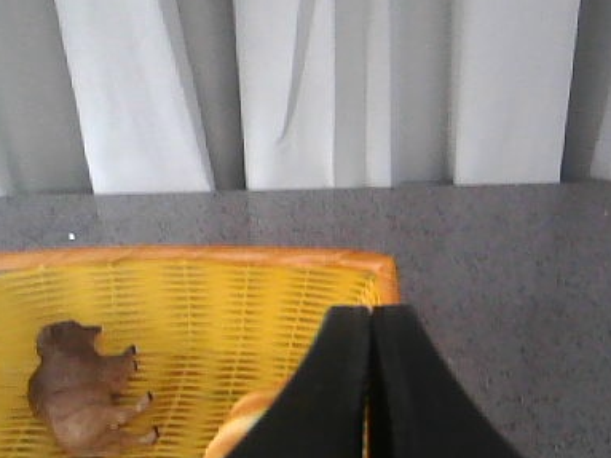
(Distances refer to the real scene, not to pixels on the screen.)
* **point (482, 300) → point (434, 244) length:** 3 in
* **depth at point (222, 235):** 25 in
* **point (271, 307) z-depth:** 20 in
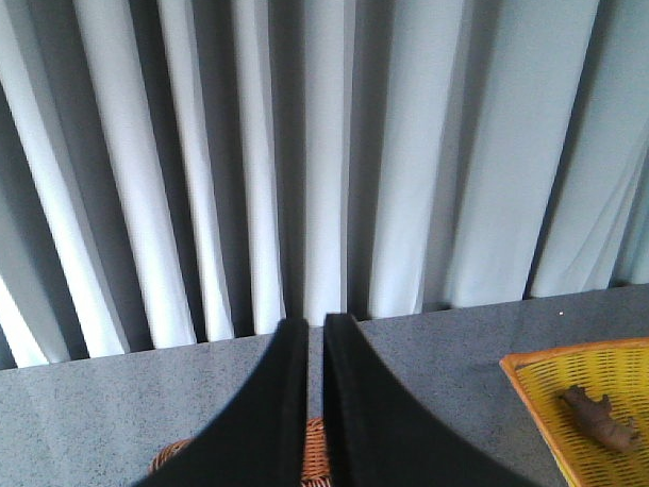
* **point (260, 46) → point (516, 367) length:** 19 in
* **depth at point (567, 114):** 26 in
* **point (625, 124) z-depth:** 27 in
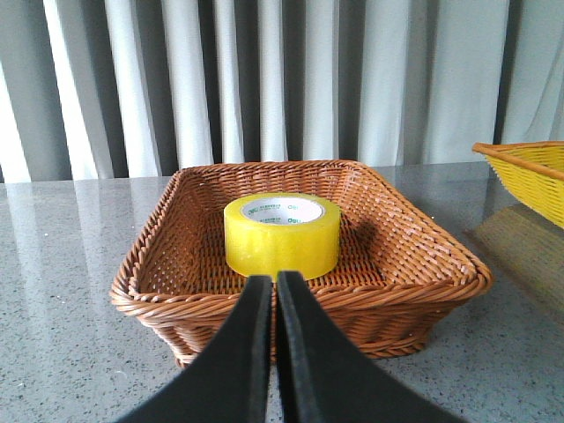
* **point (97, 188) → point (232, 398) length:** 28 in
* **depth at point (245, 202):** 17 in
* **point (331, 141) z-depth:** 31 in
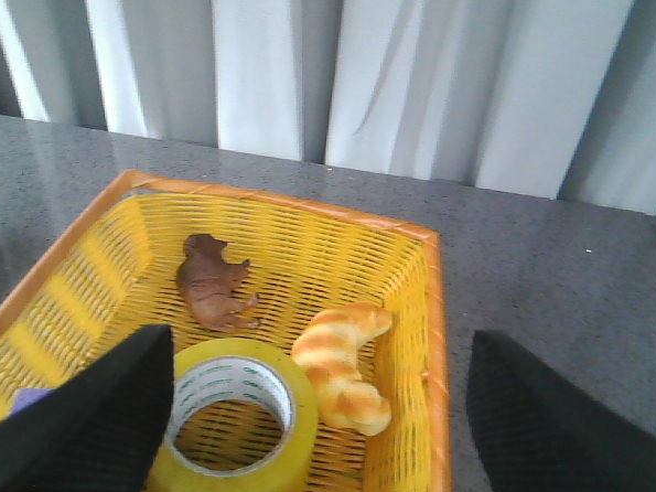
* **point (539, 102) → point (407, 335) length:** 12 in
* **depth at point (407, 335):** 17 in
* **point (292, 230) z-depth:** 19 in
